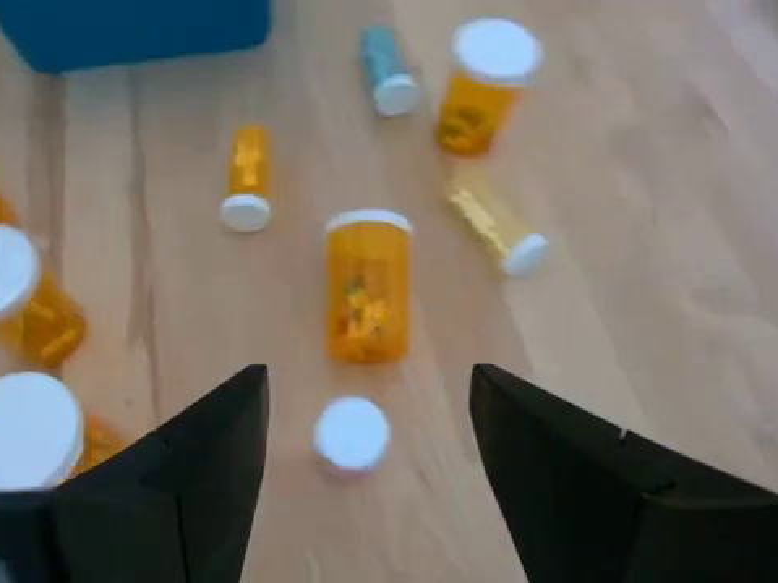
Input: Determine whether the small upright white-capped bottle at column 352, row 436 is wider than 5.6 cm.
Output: no
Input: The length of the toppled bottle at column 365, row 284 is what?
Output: 7.3 cm
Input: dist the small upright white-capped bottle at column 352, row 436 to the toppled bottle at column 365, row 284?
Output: 8.5 cm
